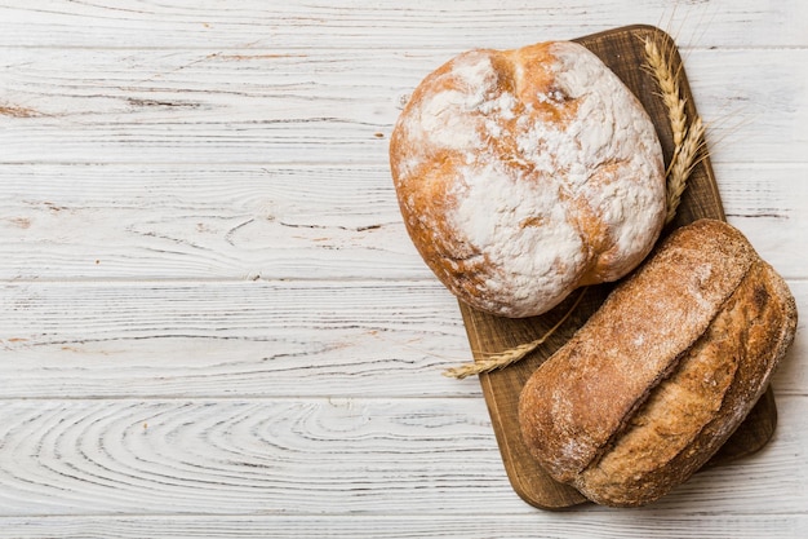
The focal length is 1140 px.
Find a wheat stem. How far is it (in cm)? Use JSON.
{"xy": [678, 127], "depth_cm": 92.7}
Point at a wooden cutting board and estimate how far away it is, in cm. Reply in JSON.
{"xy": [535, 328], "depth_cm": 95.6}
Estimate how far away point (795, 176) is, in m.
0.98
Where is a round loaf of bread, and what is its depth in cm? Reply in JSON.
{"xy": [527, 176], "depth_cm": 85.6}
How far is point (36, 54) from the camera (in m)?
1.00
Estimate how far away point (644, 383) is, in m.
0.85
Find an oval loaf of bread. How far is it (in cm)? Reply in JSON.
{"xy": [661, 370], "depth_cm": 85.0}
